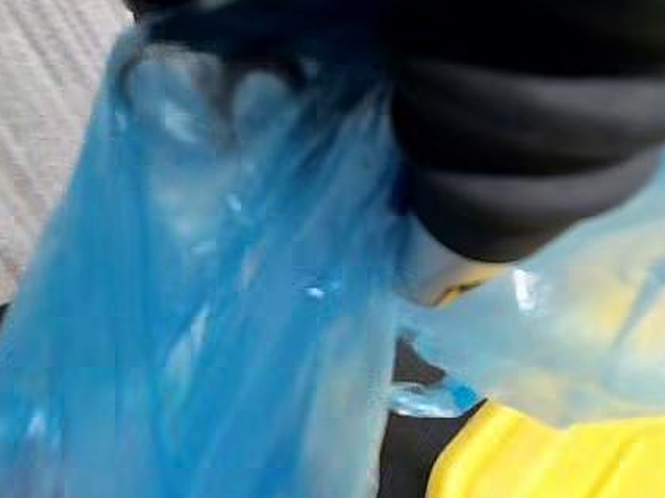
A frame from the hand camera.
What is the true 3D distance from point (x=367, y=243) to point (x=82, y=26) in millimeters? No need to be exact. 647 millimetres.
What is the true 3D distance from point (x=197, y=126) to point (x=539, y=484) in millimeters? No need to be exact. 249 millimetres.
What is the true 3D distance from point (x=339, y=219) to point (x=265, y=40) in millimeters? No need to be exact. 34 millimetres.
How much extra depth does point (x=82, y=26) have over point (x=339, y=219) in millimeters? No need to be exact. 497 millimetres.
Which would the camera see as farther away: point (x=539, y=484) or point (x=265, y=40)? Point (x=539, y=484).
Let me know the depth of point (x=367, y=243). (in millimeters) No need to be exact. 95 millimetres.
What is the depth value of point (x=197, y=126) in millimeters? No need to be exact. 90 millimetres.
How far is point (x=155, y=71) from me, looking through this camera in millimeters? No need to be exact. 88 millimetres.
